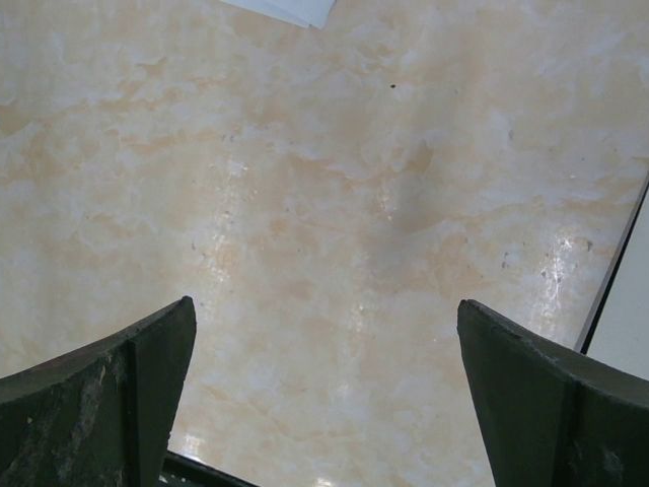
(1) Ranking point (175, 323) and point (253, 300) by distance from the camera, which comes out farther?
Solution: Point (253, 300).
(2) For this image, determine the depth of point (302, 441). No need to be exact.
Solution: 13 inches.
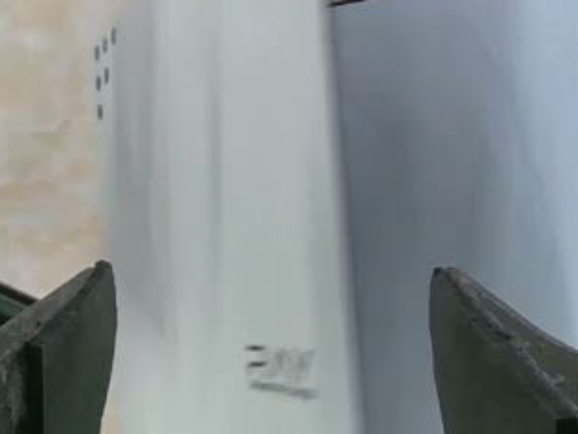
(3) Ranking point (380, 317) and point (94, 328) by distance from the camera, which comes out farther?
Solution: Point (380, 317).
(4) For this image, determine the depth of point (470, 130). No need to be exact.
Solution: 14 inches.
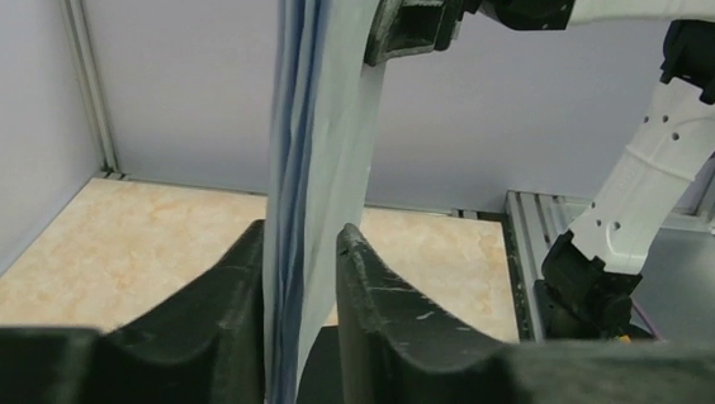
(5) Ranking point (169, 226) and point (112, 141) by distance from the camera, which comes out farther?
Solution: Point (112, 141).
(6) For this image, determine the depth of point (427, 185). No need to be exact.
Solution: 38 inches.
